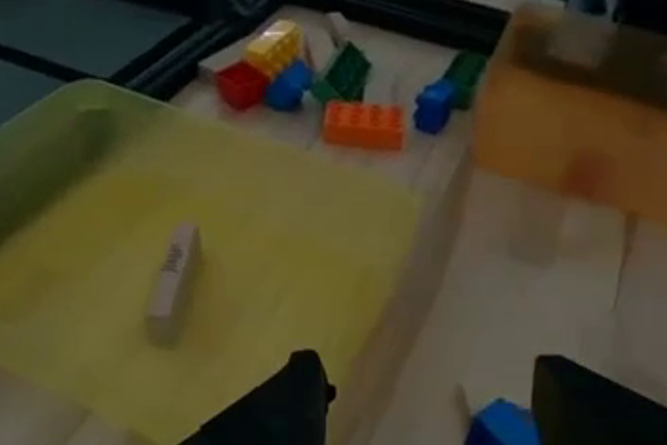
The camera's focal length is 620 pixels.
### Identify whether the yellow tray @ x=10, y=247 is left or right of the gripper in the image.
For alignment with the yellow tray, the direction of travel is left.

### How far is the small blue brick @ x=503, y=436 from the end effector fingertips? Roughly is fine.
The gap between the jaw tips and the small blue brick @ x=503, y=436 is about 21 centimetres.

### Going 18 centimetres along the direction the fingers point: short of the yellow tray still?
Yes

